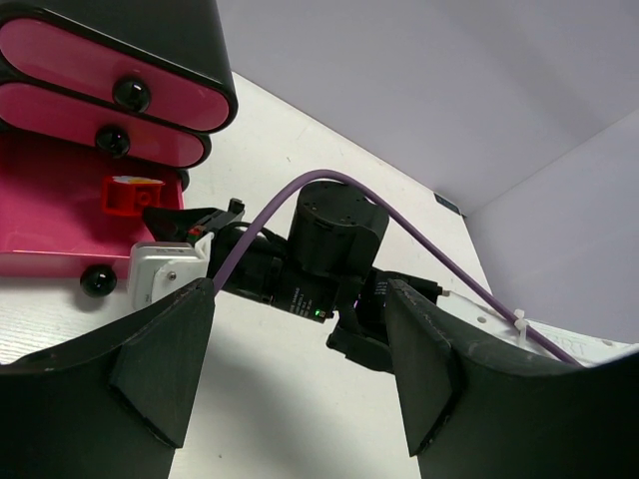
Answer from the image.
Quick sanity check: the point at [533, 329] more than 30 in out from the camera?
Nope
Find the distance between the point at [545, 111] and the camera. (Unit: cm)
85.0 cm
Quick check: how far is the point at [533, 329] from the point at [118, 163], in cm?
44.9 cm
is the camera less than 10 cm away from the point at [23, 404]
Yep
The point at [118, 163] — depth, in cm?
44.7 cm
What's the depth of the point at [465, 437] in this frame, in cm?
7.1 cm
